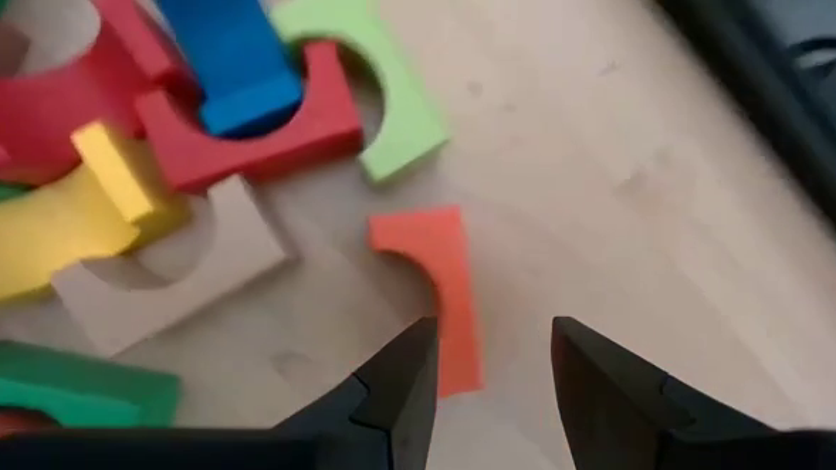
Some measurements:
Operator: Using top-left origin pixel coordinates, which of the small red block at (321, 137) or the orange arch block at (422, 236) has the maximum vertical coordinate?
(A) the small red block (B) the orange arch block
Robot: B
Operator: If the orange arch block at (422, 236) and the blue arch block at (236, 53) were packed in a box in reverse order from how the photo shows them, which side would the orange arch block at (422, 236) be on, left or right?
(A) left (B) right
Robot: A
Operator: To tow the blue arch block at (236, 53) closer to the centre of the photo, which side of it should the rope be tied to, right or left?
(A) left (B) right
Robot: B
